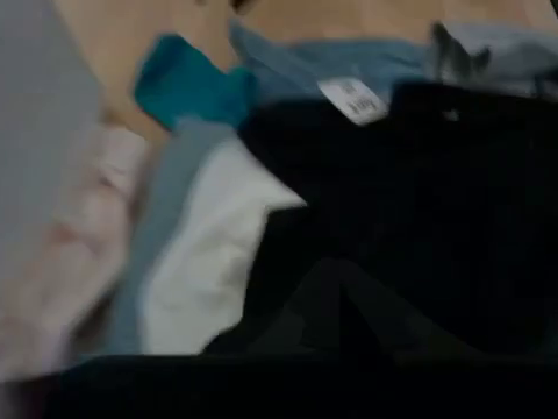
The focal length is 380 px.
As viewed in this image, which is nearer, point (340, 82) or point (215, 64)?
point (340, 82)

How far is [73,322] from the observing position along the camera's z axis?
22.0 centimetres

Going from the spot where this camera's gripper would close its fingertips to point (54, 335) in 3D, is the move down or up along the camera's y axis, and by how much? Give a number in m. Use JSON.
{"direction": "down", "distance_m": 0.049}

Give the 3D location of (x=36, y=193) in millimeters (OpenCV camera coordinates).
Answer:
(-152, -10, 245)

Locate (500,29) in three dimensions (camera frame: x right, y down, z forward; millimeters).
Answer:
(185, -150, 301)

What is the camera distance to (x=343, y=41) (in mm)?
337

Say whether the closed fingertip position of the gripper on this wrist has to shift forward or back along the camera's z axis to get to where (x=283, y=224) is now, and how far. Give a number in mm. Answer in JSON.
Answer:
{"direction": "forward", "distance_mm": 73}

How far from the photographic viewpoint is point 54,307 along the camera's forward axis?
21.8cm

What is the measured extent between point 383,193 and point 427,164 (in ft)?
0.092

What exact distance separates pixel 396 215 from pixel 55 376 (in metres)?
0.212

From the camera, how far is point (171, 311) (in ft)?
0.606

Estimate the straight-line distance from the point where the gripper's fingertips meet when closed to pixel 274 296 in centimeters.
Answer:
6.7

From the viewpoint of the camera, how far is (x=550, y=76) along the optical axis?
0.983ft

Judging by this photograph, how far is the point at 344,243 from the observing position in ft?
0.551

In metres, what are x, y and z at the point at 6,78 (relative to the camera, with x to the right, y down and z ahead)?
(-0.154, -0.074, 0.223)

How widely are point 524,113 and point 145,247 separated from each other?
0.712 feet

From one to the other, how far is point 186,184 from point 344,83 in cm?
11.8

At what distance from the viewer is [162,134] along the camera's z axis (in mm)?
335

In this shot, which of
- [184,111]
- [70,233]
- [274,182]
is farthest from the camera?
[184,111]

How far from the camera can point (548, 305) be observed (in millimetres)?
138

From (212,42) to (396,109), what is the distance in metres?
0.234

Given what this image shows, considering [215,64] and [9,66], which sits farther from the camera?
[215,64]

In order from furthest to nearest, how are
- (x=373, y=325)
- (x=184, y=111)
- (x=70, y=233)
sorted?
1. (x=184, y=111)
2. (x=70, y=233)
3. (x=373, y=325)

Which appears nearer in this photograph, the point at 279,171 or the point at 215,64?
the point at 279,171

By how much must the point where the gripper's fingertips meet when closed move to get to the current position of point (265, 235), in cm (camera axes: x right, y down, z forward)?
(-2.4, -0.8, 7.3)

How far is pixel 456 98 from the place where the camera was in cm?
22.1

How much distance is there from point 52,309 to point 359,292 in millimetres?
201
